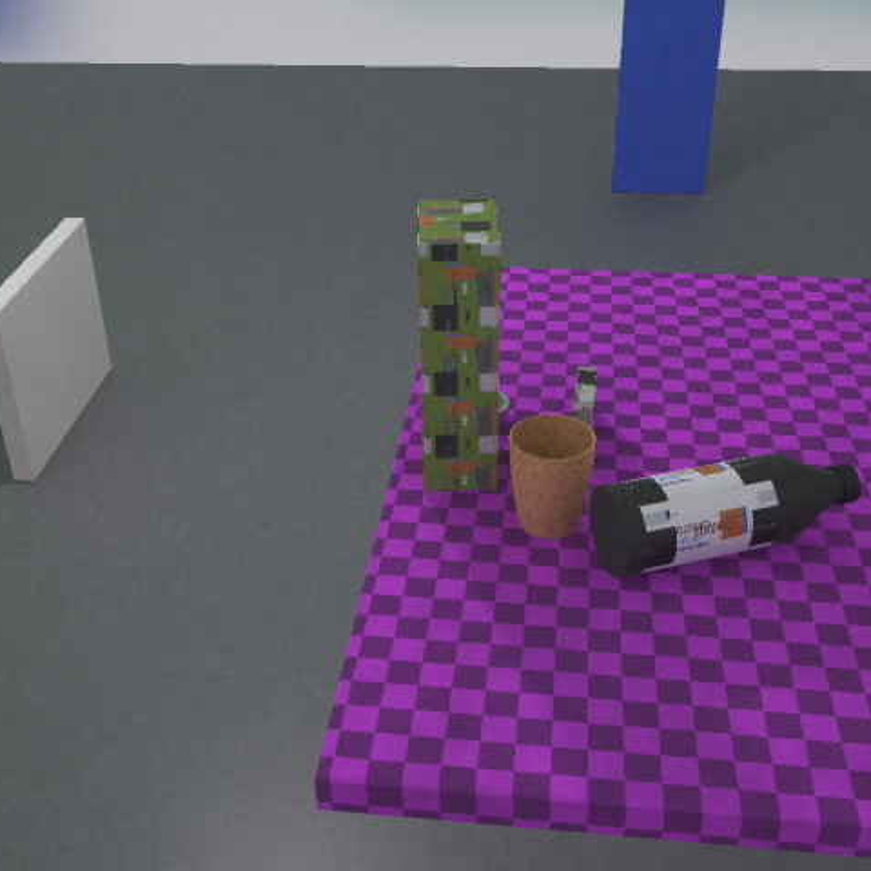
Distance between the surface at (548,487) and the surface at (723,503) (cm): 12.4 centimetres
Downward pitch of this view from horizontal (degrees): 33°
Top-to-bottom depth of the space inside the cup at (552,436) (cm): 7.3 centimetres
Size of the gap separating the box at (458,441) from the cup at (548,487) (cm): 2.5 centimetres
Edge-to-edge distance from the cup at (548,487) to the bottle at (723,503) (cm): 0.9 centimetres
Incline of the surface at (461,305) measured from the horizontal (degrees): 90°
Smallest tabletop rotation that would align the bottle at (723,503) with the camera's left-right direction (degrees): 17°
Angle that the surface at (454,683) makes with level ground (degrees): 0°
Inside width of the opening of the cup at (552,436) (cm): 6.0 centimetres
